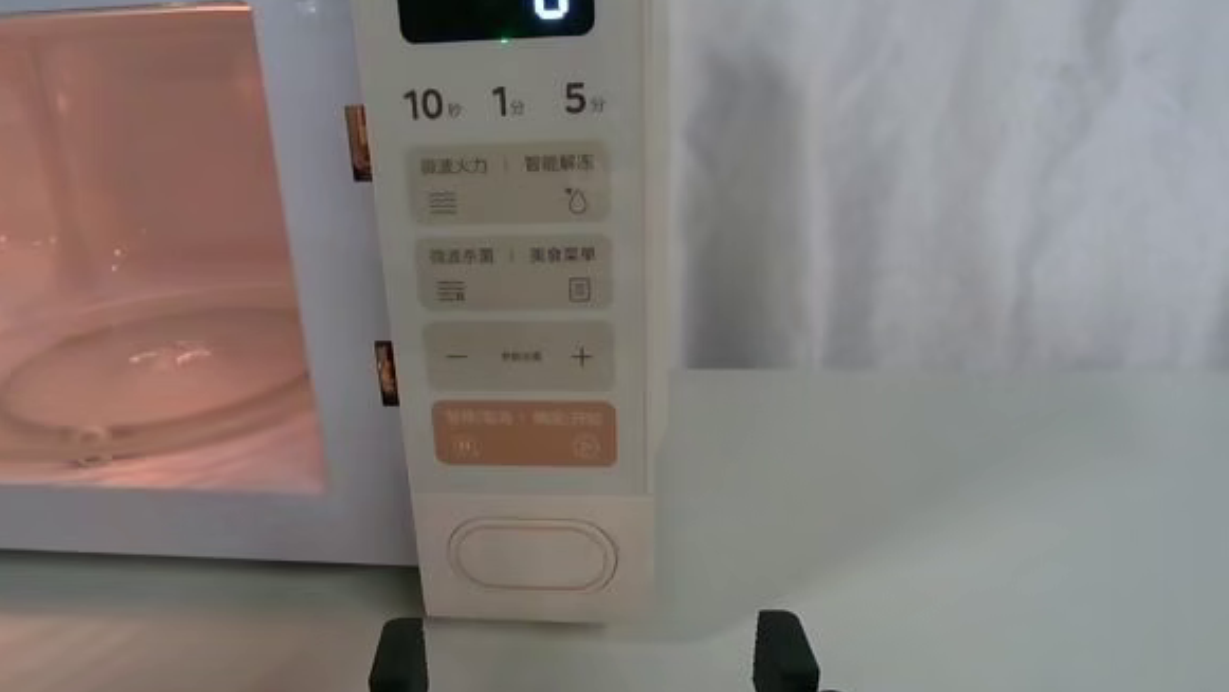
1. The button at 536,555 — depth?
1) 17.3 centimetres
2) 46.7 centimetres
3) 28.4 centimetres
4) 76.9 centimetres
3
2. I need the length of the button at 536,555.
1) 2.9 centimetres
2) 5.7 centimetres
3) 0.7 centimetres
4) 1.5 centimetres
2
